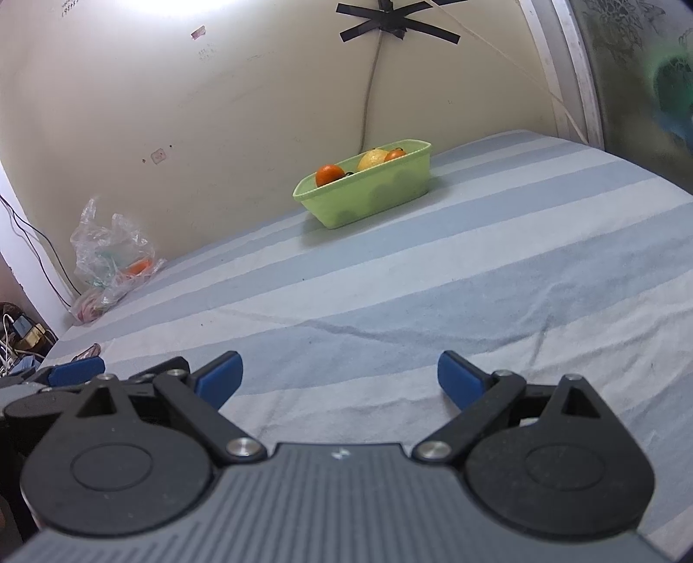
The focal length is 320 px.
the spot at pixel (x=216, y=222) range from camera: 0.601 m.
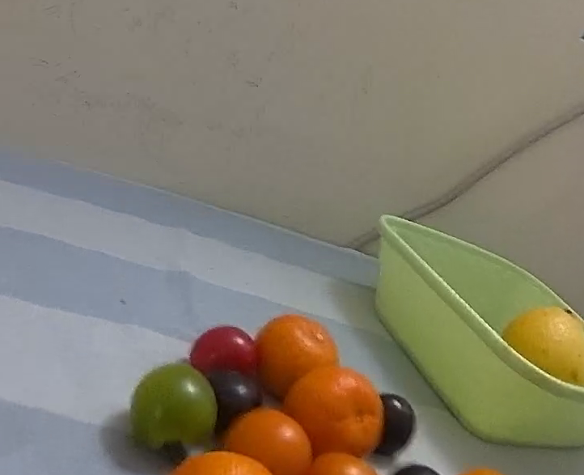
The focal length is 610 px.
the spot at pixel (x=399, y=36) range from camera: 0.399 m.
